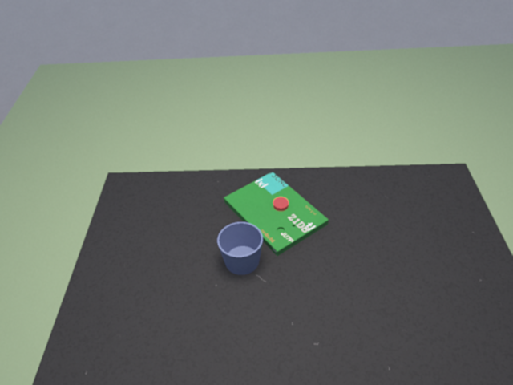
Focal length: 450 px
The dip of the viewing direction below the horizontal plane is 44 degrees.
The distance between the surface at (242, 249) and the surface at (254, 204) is 72 millimeters.
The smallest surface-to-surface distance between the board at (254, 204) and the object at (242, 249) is 16 millimeters.
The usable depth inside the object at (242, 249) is 38 millimeters.
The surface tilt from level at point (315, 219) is 0 degrees.
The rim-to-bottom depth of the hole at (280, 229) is 4 millimeters.
